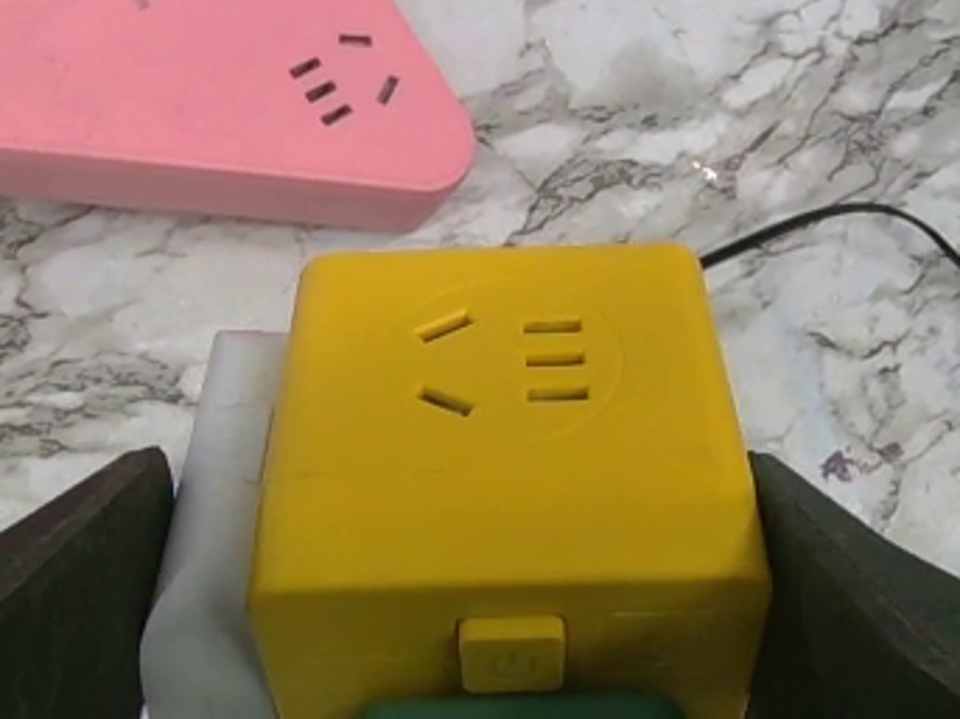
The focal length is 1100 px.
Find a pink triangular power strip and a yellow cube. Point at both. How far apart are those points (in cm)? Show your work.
Pink triangular power strip: pixel (121, 6), depth ≈ 23.4 cm
Yellow cube: pixel (507, 488), depth ≈ 12.5 cm
Difference across the image ≈ 12.1 cm
Depth difference = 23.4 - 12.5 = 10.9 cm
Distance = √(difference across the image² + depth difference²) = √(12.1² + 10.9²) = 16.3 cm
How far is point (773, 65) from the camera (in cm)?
30.9
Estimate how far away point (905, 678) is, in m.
0.08
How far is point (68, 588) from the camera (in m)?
0.11
